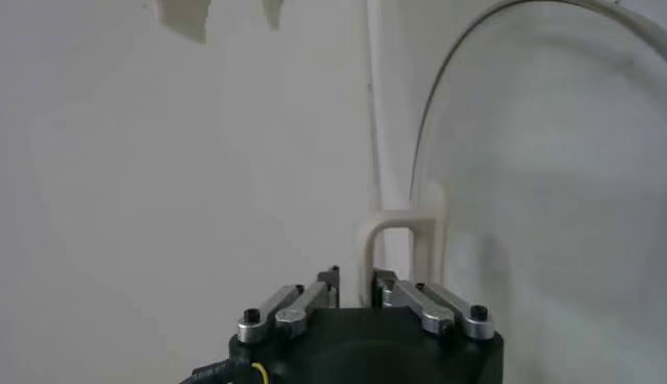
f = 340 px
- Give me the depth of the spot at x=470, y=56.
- ~22.8 cm
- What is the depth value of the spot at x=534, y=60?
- ~16.8 cm
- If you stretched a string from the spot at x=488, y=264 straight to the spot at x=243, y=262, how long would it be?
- ~42.6 cm
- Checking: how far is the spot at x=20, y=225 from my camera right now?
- ~52.2 cm
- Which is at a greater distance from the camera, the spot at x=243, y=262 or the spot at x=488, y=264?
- The spot at x=243, y=262
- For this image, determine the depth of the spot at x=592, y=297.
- ~15.3 cm
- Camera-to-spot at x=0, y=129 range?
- ~49.7 cm
